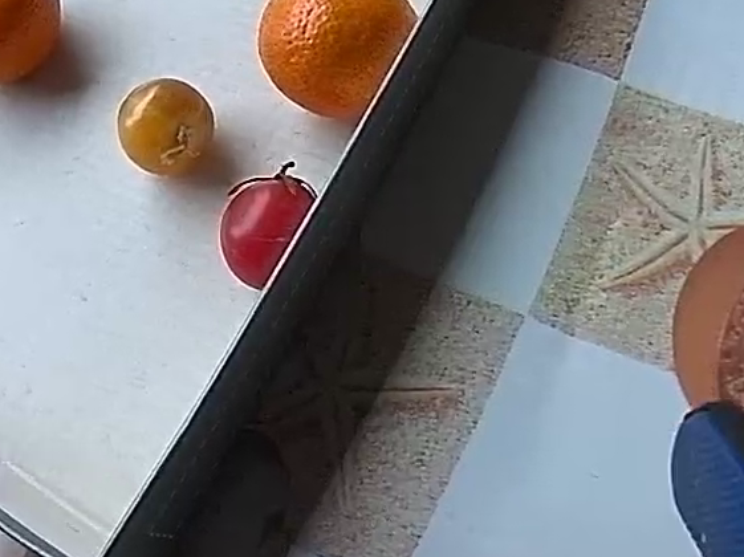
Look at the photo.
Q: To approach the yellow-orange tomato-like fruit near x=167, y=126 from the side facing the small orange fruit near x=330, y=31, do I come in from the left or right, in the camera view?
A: Right
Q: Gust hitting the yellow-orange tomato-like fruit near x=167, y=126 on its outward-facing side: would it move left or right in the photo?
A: Right
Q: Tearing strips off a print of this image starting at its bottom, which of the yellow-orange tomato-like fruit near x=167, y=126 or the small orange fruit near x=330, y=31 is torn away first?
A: The yellow-orange tomato-like fruit
